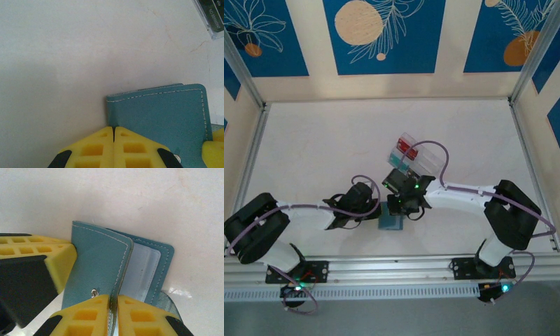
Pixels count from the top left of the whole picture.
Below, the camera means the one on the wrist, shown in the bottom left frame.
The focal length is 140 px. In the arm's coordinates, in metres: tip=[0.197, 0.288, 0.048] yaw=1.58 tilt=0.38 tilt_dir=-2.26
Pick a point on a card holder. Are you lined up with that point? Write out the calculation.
Card holder: pixel (101, 262)
Spot straight below the gripper: (119, 289)
Offset right in the picture: about -0.017 m
Offset up in the picture: about 0.019 m
Picture right, in the arm's axes = (cos(yaw), sin(yaw)) = (cos(1.58), sin(1.58)) = (-0.009, 1.000)
Picture up, in the arm's axes = (-sin(yaw), cos(yaw)) = (-1.000, -0.009)
Move = offset right * picture right + offset up * picture up = -0.017 * (-0.009, 1.000) + 0.019 * (-1.000, -0.009) = (-0.019, -0.017) m
New position = tip + move = (0.197, 0.288) + (-0.019, -0.017) = (0.178, 0.271) m
Length of the move = sqrt((-0.019)^2 + (-0.017)^2) = 0.025 m
Lined up (within 0.02 m)? 0.025 >= 0.02, so no
